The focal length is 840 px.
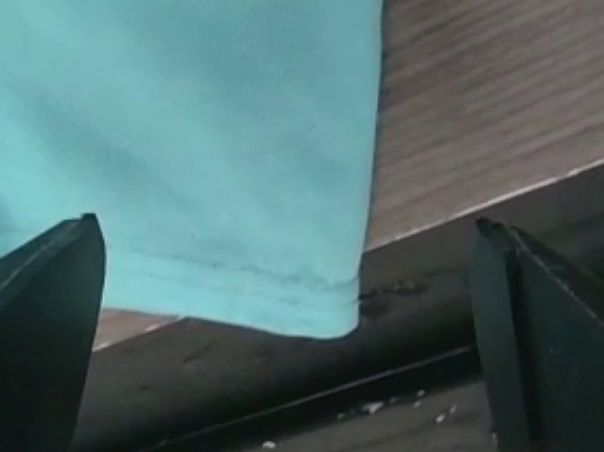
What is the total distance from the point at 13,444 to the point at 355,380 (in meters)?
0.127

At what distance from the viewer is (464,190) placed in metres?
0.185

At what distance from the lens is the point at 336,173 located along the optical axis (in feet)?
0.608

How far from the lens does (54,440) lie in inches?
5.03

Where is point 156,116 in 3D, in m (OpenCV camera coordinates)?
(-0.032, -0.025, 0.186)

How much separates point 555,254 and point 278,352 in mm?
109

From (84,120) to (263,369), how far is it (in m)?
0.083

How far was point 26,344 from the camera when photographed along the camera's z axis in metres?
0.114

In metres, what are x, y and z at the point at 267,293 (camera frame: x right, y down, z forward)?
(-0.008, 0.016, 0.203)

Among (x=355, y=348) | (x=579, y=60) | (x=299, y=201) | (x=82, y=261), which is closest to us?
(x=82, y=261)

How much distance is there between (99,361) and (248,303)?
51mm

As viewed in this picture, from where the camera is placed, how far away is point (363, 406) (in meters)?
0.220

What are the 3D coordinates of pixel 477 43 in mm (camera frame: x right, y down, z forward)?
(36, -37, 168)

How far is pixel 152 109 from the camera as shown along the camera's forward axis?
0.185m

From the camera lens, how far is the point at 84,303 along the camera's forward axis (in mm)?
142

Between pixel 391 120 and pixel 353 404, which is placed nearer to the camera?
pixel 391 120

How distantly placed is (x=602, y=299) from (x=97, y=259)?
88 millimetres

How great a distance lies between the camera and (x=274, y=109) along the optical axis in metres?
0.181

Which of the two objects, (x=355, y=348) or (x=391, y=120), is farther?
(x=355, y=348)

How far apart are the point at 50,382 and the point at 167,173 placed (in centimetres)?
7.6

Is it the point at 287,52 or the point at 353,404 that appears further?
the point at 353,404

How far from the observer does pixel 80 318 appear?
0.141 metres

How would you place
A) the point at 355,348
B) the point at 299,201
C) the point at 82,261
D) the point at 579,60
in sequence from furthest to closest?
1. the point at 355,348
2. the point at 299,201
3. the point at 579,60
4. the point at 82,261
